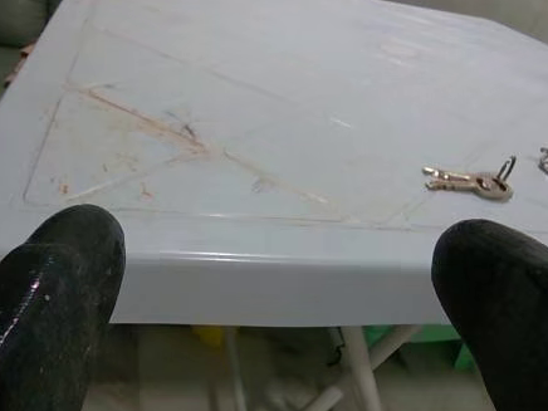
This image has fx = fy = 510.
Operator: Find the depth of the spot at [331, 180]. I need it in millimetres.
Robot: 310mm
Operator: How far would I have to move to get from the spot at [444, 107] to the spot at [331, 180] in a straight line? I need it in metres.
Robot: 0.218m
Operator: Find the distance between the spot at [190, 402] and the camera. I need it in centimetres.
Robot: 96.6cm
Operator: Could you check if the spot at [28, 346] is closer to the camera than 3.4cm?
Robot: no
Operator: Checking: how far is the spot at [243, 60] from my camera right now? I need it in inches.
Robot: 18.5in
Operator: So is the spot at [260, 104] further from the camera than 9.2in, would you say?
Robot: yes
